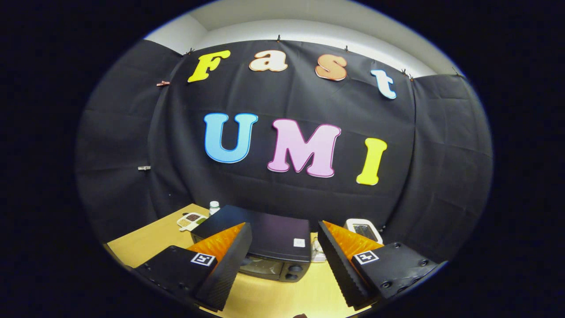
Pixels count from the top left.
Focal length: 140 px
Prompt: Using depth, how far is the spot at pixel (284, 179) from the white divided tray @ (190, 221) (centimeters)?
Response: Somewhere around 59.8 centimeters.

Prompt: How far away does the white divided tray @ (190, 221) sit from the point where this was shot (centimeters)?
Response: Looks like 56.1 centimeters.

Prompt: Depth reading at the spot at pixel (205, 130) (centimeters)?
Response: 76.2 centimeters, roughly.

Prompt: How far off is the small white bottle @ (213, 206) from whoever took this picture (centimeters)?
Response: Depth: 54.3 centimeters.

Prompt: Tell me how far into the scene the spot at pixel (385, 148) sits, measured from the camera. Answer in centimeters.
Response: It's about 69.8 centimeters away.

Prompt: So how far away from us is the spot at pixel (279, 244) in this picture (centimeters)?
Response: It's roughly 32.0 centimeters from the lens.

